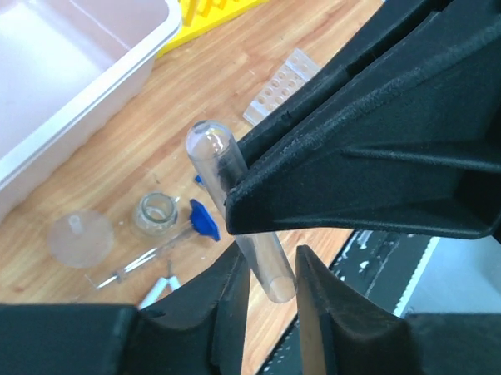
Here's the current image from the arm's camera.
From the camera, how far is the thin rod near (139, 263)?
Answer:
40.5cm
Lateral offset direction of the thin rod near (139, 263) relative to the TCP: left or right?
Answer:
left
